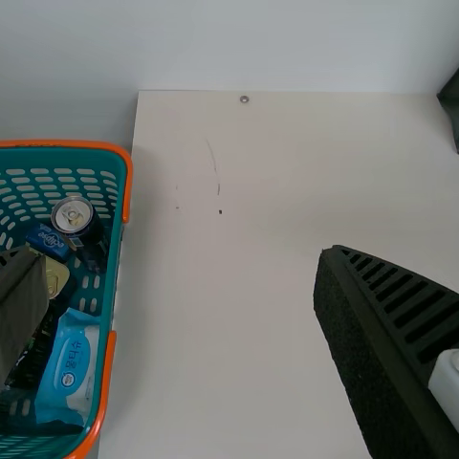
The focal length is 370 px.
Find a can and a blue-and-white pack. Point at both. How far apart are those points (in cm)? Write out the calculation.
Can: pixel (76, 219), depth: about 48.4 cm
Blue-and-white pack: pixel (65, 392), depth: about 47.8 cm
Gap across the image: about 22.4 cm
Depth gap = 48.4 - 47.8 = 0.6 cm
Straight-line distance = sqrt(gap across the image^2 + depth gap^2) = sqrt(22.4^2 + 0.6^2) = 22.4 cm
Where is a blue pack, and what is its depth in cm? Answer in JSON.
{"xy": [44, 238], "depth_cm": 61.1}
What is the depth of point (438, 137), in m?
0.57
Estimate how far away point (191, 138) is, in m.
0.56
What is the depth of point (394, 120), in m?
0.58
